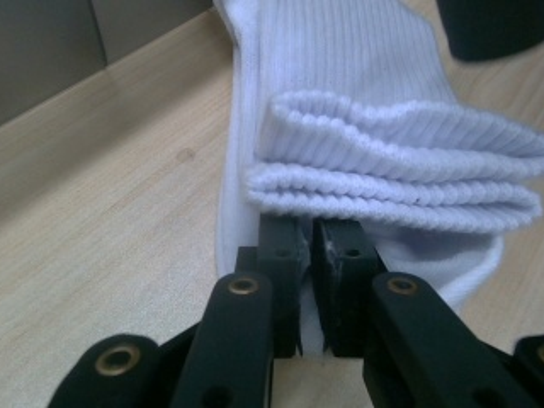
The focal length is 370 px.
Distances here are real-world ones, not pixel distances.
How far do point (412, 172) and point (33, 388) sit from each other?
0.105m

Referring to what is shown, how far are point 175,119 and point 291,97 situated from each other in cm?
7.6

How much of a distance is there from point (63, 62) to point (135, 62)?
0.029 m

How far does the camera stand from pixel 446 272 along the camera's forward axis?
0.093m

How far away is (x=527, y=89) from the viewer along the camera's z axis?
18.1 cm

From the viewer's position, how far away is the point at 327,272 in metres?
0.075

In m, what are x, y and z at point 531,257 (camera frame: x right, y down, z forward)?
(0.093, 0.019, 0.133)

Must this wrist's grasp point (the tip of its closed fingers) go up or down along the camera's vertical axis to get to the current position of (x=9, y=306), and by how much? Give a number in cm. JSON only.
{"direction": "down", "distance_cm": 2.0}

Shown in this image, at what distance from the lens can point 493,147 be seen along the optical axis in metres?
0.083

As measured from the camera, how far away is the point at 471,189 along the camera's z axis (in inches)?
3.29

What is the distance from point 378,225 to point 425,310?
3.1cm

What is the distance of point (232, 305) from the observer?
6.1 centimetres

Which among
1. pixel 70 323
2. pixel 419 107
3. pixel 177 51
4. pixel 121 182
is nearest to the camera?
pixel 419 107

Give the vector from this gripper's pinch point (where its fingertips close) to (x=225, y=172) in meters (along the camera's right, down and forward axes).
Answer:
(-0.024, -0.018, 0.014)

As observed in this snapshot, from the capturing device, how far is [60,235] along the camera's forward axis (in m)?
0.110

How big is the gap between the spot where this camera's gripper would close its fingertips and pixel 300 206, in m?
0.032

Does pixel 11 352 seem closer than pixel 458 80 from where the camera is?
Yes

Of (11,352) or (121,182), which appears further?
(121,182)

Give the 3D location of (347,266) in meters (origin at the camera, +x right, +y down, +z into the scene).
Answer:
(0.015, 0.012, 0.071)

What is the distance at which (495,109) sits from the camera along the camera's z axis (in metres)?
0.170

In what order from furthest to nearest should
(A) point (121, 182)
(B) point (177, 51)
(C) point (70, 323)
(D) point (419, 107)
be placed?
(B) point (177, 51), (A) point (121, 182), (C) point (70, 323), (D) point (419, 107)

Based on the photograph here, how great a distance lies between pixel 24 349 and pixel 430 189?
0.108 meters

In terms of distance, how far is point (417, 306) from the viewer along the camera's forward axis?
0.061 meters

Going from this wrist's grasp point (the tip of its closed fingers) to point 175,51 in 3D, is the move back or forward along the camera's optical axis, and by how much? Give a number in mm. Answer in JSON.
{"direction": "forward", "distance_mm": 41}

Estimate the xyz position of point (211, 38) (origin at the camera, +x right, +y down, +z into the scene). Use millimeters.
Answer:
(-27, -74, 163)

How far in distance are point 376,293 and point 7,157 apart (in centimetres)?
12.3

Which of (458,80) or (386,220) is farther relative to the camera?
(458,80)
